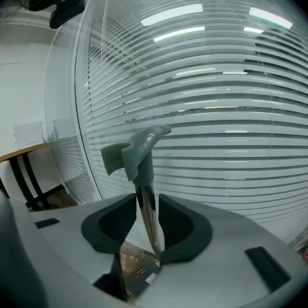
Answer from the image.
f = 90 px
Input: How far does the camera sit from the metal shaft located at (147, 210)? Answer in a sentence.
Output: The depth of the metal shaft located at (147, 210) is 3.8 in.
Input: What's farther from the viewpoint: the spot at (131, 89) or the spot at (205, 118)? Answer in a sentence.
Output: Comparing the spot at (131, 89) with the spot at (205, 118), the object at greater depth is the spot at (131, 89).
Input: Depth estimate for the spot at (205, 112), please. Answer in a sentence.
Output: From where the picture was taken, the spot at (205, 112) is about 5.3 in away.
